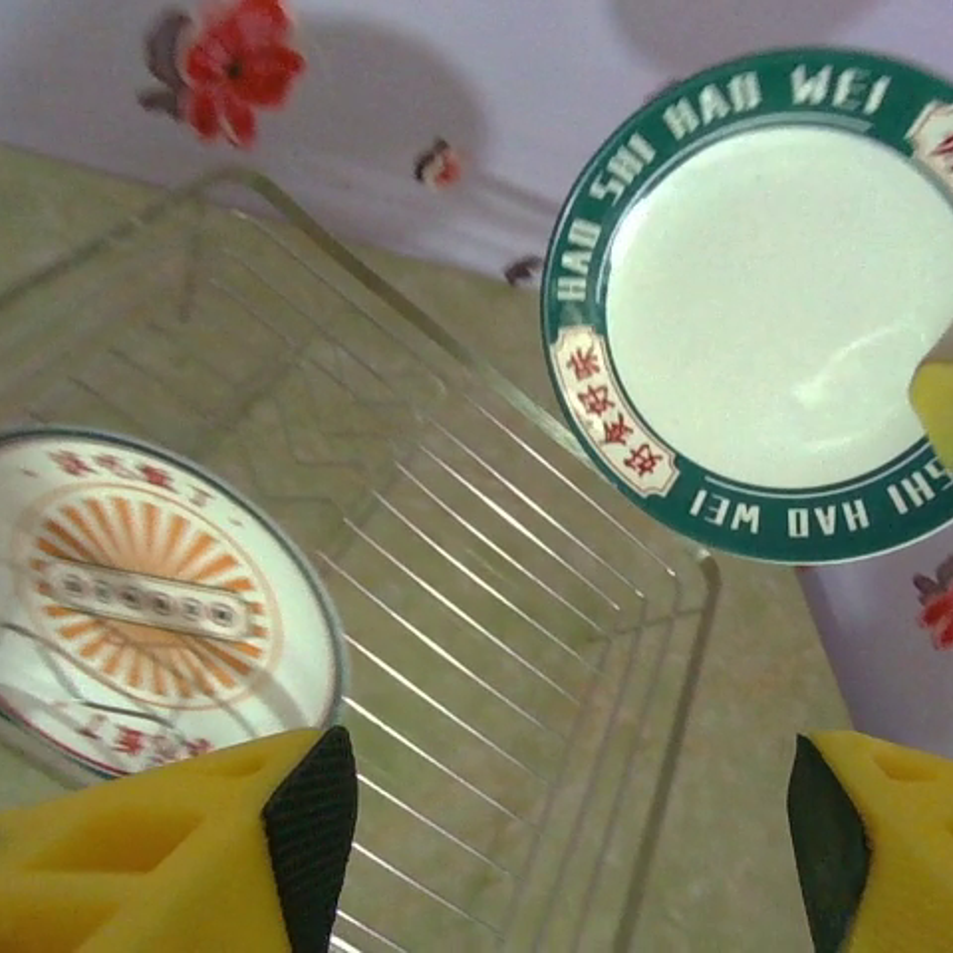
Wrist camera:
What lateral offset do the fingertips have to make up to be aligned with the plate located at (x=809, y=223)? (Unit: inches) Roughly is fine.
About 3 inches right, I think.
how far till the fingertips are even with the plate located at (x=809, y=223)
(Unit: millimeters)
204 millimeters in the pointing direction.
